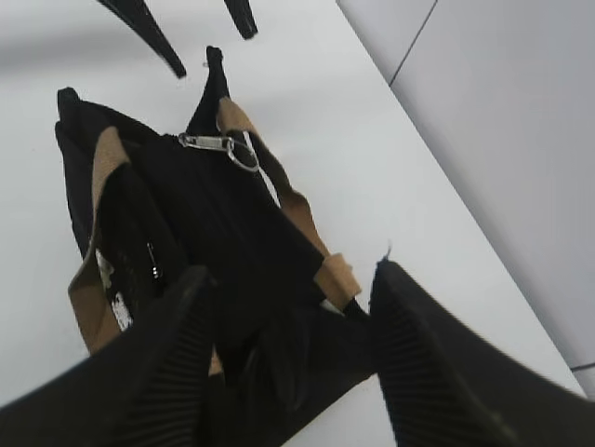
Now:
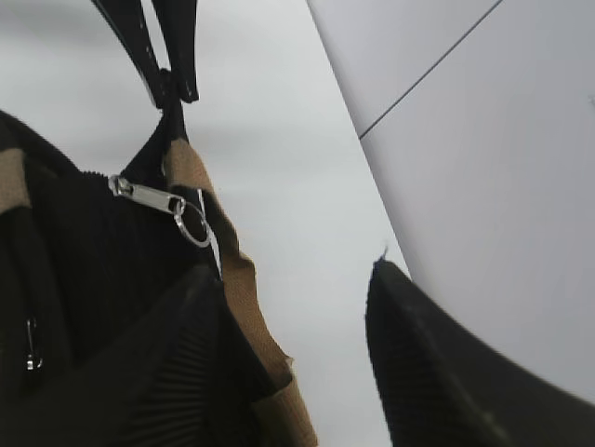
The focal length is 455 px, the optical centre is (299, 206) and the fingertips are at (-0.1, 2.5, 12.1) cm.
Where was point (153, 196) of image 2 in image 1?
[211, 141]
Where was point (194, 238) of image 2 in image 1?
[245, 165]
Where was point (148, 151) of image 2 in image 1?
[202, 110]
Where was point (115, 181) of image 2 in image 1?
[182, 137]
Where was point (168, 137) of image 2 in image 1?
[216, 98]
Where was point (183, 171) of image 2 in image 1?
[231, 120]
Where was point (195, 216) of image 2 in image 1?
[243, 150]
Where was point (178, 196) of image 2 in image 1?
[227, 137]
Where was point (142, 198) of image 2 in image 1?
[203, 144]
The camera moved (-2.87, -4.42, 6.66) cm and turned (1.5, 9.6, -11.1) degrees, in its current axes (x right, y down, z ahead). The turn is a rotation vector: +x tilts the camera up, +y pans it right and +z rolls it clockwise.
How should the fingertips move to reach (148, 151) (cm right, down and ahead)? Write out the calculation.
Same point in image 1: (202, 110)
Lens distortion: small
With the camera's turn undone = (202, 110) rotated by (-1.5, -9.6, 11.1) degrees = (140, 93)
Disparity in y = 93 - 151 = -58 px
Pixels from centre = 93 - 206 = -113 px
Depth = (focal length · move down - pixels from centre · move ahead) / disparity = (455 · (-4.42) - (-113) · 6.66) / (-58) = (-2011.1 - (-752.58)) / (-58) = -1258.52 / (-58) = 21.7 cm
Right of the camera = (x - centre x) · depth / focal length = (148 - 299) · 21.7 / 455 = -7.2 cm
Down from the camera = (y - centre y) · depth / focal length = (151 - 206) · 21.7 / 455 = -2.6 cm
From the fingertips = (right, down, depth) - fingertips = (-7.2, -2.6, 21.7) - (-0.1, 2.5, 12.1) = (-7.1, -5.1, 9.6) cm
Between the fingers? no
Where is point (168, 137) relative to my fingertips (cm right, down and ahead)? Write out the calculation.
Same point in image 1: (216, 98)
Lens distortion: small
With the camera's turn undone = (216, 98) rotated by (-1.5, -9.6, 11.1) degrees = (158, 84)
Disparity in y = 84 - 137 = -53 px
Pixels from centre = 84 - 206 = -122 px
Depth = (focal length · move down - pixels from centre · move ahead) / disparity = (455 · (-4.42) - (-122) · 6.66) / (-53) = (-2011.1 - (-812.52)) / (-53) = -1198.58 / (-53) = 22.6 cm
Right of the camera = (x - centre x) · depth / focal length = (168 - 299) · 22.6 / 455 = -6.5 cm
Down from the camera = (y - centre y) · depth / focal length = (137 - 206) · 22.6 / 455 = -3.4 cm
From the fingertips = (right, down, depth) - fingertips = (-6.5, -3.4, 22.6) - (-0.1, 2.5, 12.1) = (-6.4, -5.9, 10.5) cm
Between the fingers? no
